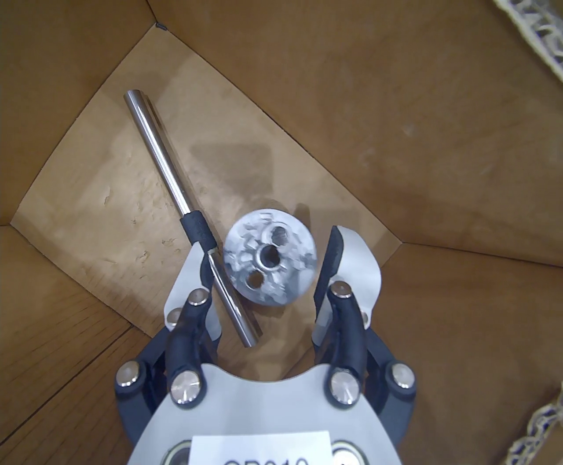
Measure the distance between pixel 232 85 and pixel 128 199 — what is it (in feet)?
0.439

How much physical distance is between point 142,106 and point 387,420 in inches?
9.18

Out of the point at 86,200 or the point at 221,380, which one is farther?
the point at 86,200

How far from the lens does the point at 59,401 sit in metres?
0.108

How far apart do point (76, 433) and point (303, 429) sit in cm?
13.0

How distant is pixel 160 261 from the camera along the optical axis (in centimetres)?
19.1

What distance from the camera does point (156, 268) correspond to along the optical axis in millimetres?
192

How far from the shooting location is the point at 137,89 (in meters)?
0.161

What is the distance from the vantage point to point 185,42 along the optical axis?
0.540 feet

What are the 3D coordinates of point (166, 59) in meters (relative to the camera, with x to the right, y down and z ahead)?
(-0.091, -0.148, 0.169)

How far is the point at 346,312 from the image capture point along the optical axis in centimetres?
7.5

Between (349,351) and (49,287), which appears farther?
(49,287)

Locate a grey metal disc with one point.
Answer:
(268, 263)

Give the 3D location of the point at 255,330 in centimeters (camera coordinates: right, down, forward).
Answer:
(-1.7, 8.5, 18.7)

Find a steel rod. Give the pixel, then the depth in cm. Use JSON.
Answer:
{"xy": [163, 164], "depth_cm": 16.8}

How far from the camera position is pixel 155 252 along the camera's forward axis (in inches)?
7.47

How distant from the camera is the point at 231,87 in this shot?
0.577ft

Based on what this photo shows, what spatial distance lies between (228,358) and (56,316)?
140mm

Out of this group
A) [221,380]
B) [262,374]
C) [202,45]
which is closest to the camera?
[221,380]
